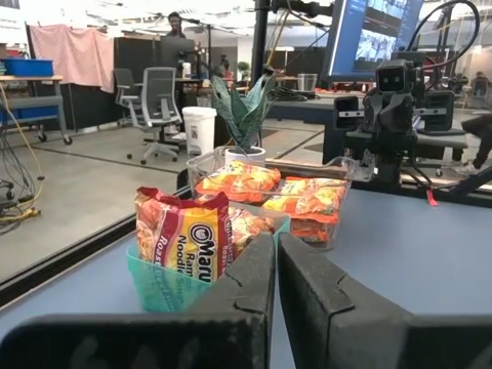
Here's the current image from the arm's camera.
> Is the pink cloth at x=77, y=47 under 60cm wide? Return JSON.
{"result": false}
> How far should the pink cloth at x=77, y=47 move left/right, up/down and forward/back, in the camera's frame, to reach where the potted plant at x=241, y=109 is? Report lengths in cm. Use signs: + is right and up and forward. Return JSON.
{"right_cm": 261.0, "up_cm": -200.7, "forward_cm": -440.7}
